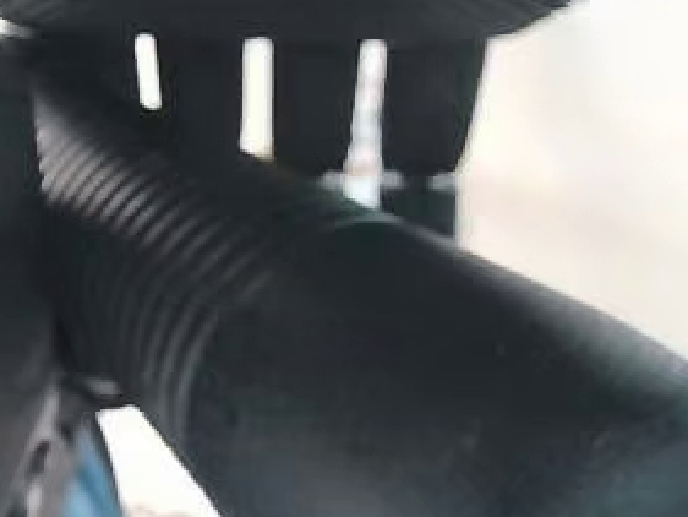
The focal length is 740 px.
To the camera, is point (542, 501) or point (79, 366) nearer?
point (542, 501)

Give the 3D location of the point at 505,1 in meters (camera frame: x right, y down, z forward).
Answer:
(0.015, -0.025, 0.076)

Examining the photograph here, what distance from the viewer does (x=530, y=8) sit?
0.256 ft

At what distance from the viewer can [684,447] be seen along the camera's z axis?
63mm

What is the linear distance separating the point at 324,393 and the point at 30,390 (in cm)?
3.7

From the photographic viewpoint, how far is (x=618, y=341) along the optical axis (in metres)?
0.07

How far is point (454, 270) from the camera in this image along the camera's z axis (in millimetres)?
78

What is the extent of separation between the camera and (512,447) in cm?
6.3

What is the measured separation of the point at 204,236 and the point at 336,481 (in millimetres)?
31

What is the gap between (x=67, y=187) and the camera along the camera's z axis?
8.9 cm

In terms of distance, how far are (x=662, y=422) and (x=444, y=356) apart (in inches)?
0.69

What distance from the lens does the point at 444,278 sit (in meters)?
0.08

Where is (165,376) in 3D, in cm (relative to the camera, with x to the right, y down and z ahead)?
(-1.9, 1.3, 7.8)

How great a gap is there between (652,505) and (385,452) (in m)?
0.02

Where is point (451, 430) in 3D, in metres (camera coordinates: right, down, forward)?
(0.009, 0.015, 0.065)

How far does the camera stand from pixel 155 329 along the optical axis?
0.259ft

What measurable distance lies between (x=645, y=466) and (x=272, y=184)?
0.156ft

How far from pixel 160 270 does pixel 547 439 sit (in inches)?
1.68

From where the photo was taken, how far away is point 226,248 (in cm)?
8.0
